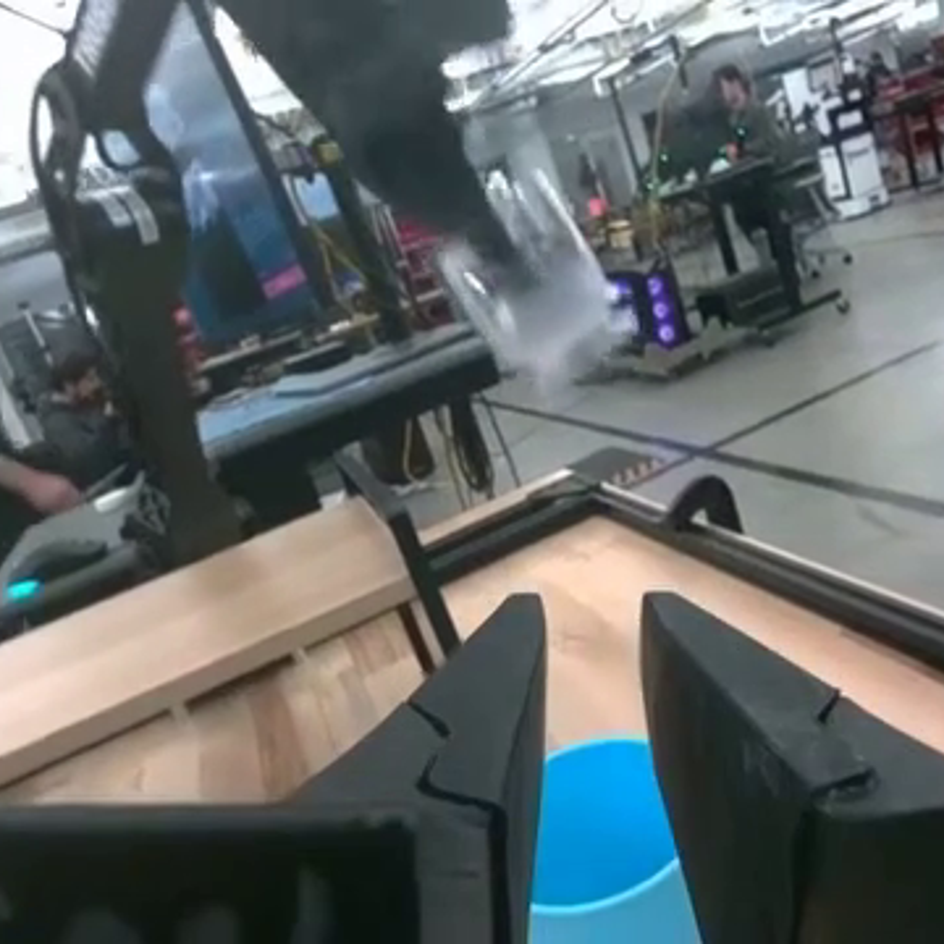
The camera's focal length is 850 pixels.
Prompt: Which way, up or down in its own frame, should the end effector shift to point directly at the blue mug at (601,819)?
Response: down

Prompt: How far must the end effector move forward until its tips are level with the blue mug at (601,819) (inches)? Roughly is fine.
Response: 7

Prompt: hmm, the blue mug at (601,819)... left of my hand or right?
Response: right

